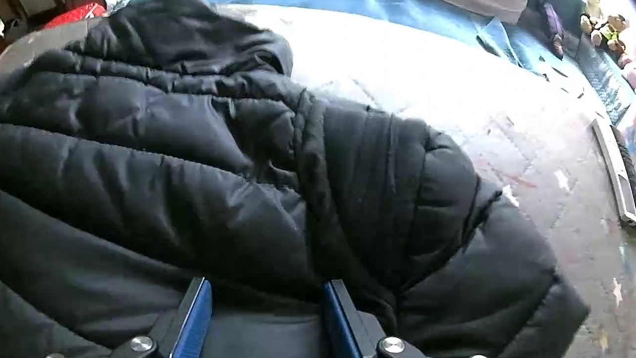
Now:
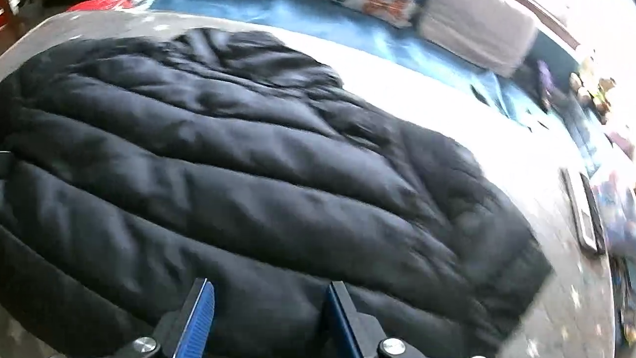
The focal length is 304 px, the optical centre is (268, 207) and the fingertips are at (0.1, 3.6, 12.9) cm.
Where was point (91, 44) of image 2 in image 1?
[8, 76]
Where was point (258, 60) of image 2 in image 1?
[167, 37]
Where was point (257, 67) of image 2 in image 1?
[166, 47]
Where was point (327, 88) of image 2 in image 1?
[251, 73]
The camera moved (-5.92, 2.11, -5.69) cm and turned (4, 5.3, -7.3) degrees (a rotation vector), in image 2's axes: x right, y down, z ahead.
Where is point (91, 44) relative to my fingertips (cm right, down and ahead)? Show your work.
Match in image 1: (8, 76)
Lens distortion: too large to triangulate
Depth by eye ≈ 19.6 cm
Right of the camera ≈ -14.8 cm
Down from the camera ≈ -13.6 cm
From the fingertips = (right, down, depth) - fingertips = (-14.8, -13.6, 19.6) - (0.1, 3.6, 12.9) = (-14.9, -17.2, 6.7) cm
Would closing now pinch that exact spot? no
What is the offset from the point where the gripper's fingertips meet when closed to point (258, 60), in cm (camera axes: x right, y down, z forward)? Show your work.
Match in image 1: (167, 37)
Lens distortion: too large to triangulate
Depth by eye ≈ 22.3 cm
Right of the camera ≈ -0.8 cm
Down from the camera ≈ -11.7 cm
From the fingertips = (right, down, depth) - fingertips = (-0.8, -11.7, 22.3) - (0.1, 3.6, 12.9) = (-0.9, -15.3, 9.4) cm
Would closing now pinch that exact spot? no
